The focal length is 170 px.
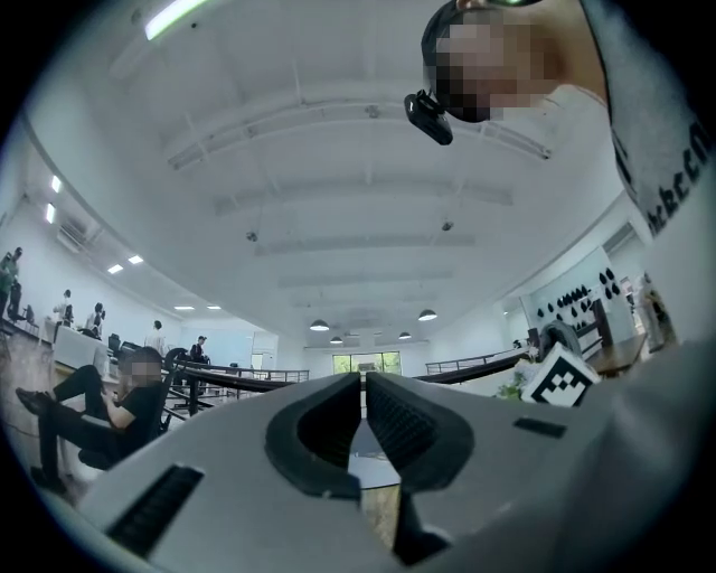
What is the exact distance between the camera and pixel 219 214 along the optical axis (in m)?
2.436

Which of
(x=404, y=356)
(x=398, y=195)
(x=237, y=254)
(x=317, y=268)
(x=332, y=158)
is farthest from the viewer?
(x=404, y=356)

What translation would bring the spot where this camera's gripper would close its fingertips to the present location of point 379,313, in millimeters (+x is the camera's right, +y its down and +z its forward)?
(827, 1010, 6238)

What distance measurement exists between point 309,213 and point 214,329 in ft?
18.665

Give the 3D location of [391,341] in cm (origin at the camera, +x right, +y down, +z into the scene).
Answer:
(127.7, 216.2, 626.4)

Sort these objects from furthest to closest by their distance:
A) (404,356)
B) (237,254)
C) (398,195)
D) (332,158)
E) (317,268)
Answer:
(404,356) > (317,268) > (237,254) > (398,195) > (332,158)

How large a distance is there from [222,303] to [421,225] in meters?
4.415

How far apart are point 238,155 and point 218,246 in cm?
184.9

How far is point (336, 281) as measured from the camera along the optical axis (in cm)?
470.0

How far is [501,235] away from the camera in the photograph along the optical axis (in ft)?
10.682

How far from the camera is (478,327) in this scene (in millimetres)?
4073

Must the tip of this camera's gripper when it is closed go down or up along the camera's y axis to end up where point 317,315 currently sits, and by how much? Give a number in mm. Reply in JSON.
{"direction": "down", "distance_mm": 1043}

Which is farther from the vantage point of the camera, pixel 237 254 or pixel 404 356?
pixel 404 356

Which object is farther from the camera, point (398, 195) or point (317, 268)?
point (317, 268)

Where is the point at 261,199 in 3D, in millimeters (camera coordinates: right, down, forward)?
(-1628, -1459, 2416)

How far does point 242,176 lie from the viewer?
1.979m

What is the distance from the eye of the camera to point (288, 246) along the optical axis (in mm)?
3612

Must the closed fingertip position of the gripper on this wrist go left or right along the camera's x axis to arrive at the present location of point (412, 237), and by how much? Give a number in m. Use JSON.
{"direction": "right", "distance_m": 1.209}

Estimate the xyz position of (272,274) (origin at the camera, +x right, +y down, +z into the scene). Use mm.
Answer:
(-2359, -319, 4329)

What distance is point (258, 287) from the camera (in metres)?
4.109

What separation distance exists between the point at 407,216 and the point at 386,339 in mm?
4754

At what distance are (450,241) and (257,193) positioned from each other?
4036mm

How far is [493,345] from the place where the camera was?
11.013 ft

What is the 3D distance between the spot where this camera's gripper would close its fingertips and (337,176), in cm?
275.8

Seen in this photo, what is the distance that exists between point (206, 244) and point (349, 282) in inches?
137.57

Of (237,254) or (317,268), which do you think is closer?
(237,254)

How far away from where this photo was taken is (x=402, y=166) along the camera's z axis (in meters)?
2.100
